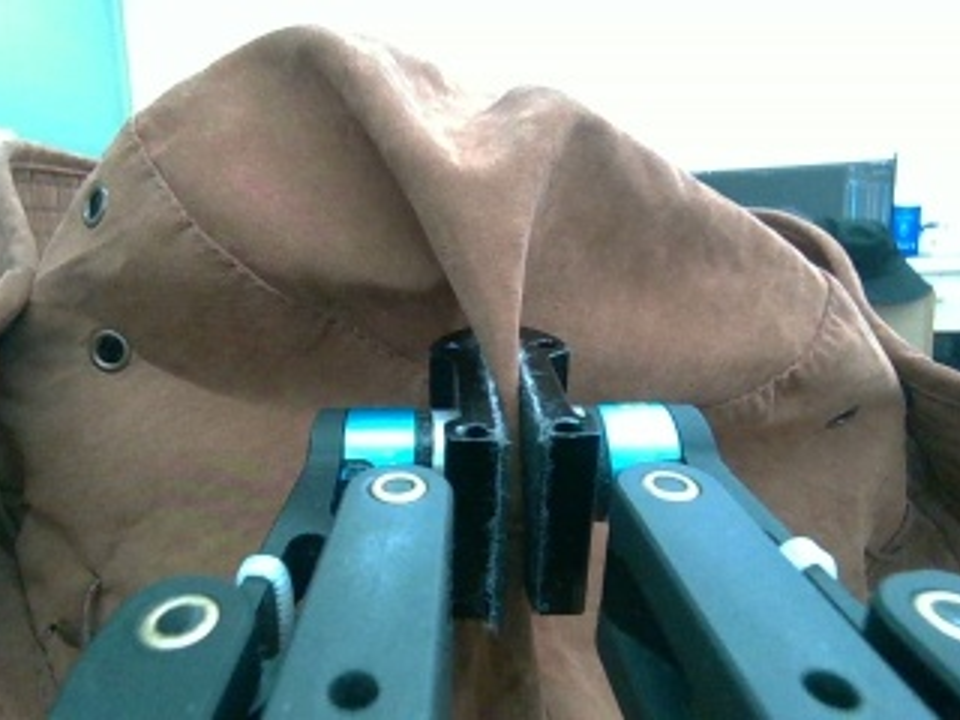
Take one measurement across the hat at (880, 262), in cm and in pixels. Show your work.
Real size ≈ 18.9 cm
Edges: (852, 219), (906, 302)
Size in pixels = √((906 - 852)² + (302 - 219)²) = 99 px
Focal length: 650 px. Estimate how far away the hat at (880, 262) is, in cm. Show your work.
Distance from the camera = focal length · real size / size in pixels = 650 · 18.9 / 99 = 124.1 cm
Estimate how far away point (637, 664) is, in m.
0.072
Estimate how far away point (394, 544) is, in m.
0.063
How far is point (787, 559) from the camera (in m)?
0.061
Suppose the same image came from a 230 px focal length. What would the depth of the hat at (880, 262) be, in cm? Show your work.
Distance from the camera = focal length · real size / size in pixels = 230 · 18.9 / 99 = 43.9 cm
